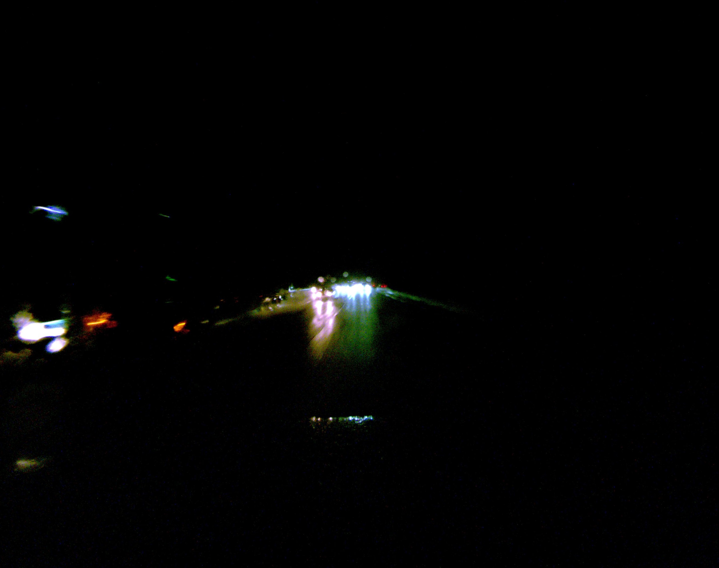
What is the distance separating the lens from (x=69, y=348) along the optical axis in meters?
5.31

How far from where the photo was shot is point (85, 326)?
559cm

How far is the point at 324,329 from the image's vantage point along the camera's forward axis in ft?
31.0

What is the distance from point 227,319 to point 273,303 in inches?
221

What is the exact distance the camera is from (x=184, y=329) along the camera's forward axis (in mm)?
8558

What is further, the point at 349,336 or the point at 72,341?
the point at 349,336

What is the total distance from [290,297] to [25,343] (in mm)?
16311

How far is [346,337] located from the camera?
8031 mm

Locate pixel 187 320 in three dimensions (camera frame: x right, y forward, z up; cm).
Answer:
(-603, 876, -116)

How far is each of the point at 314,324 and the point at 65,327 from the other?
7.00 meters

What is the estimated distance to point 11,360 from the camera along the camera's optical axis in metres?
5.16

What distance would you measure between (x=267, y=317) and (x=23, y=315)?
920 centimetres

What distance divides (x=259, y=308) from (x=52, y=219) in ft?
32.6

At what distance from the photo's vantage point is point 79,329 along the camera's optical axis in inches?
216

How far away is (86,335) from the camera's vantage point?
5562mm

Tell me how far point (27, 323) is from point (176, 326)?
3.14 meters

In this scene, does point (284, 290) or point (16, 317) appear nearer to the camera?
point (16, 317)

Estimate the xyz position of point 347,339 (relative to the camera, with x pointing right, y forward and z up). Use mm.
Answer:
(-410, 7617, -1583)

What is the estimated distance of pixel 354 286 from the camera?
6733 cm

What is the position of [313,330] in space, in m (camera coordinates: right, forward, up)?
(-1.79, 9.65, -1.65)
